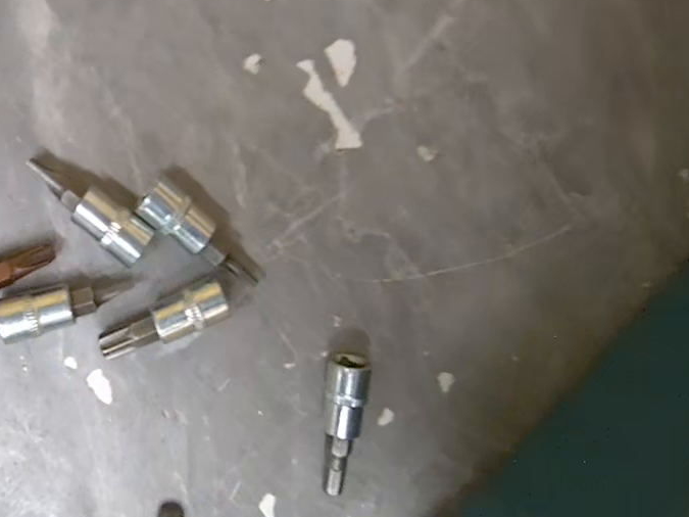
<question>What's the distance to point (218,92) from the camera position? Round it.</question>
<answer>roughly 16 cm</answer>
<question>Find the distance between point (628,106) and point (218,92). Round it.</question>
<answer>roughly 10 cm</answer>
<question>Estimate the camera's range to point (419,267). Round it.</question>
<answer>roughly 19 cm</answer>
<question>How far off is point (77,338) from point (102,141)? Round it.</question>
<answer>roughly 5 cm</answer>
<question>More than 37 cm between the camera and point (77,338)?</question>
<answer>no</answer>
<question>Roughly how far is point (39,122) from point (525,42) in the actual scene? Round it.</question>
<answer>roughly 12 cm</answer>
<question>So which is further, point (628,106) or point (102,141)?</question>
<answer>point (628,106)</answer>
<question>Is point (525,42) farther from the camera than point (39,122)?</question>
<answer>yes</answer>
